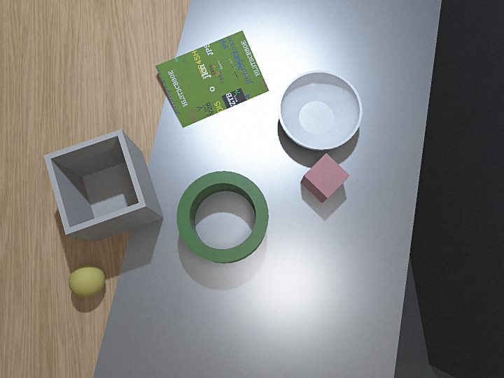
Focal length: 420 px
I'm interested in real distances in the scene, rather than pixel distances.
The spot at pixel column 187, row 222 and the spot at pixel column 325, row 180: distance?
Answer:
168 millimeters
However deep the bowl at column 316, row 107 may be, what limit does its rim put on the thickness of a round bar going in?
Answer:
98 millimeters
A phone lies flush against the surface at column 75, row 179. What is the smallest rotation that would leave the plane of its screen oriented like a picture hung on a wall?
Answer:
0°
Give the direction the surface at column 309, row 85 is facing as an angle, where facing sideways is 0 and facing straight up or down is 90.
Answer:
46°
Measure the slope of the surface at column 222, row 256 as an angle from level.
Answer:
0°
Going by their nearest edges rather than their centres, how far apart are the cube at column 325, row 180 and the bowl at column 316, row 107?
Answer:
7 millimeters
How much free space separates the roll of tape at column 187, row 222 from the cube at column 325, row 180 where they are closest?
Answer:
54 millimeters
